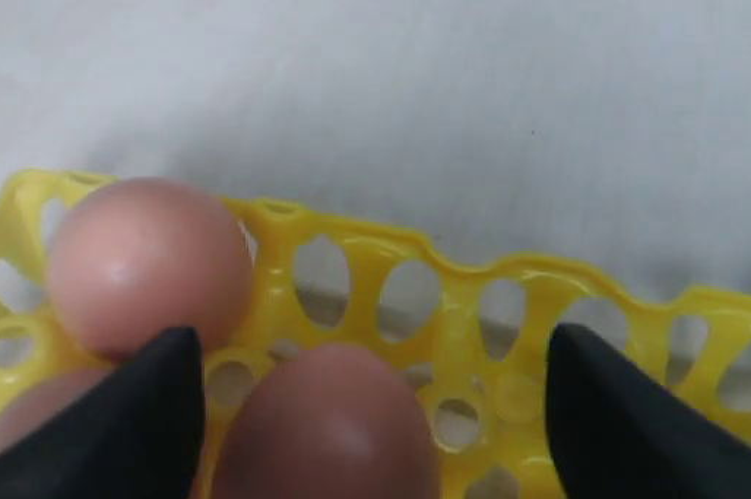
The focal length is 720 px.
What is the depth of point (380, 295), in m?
0.191
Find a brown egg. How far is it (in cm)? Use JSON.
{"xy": [149, 254], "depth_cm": 14.5}
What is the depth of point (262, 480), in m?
0.112
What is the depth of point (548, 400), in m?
0.119
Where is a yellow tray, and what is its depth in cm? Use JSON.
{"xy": [471, 385], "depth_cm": 17.6}
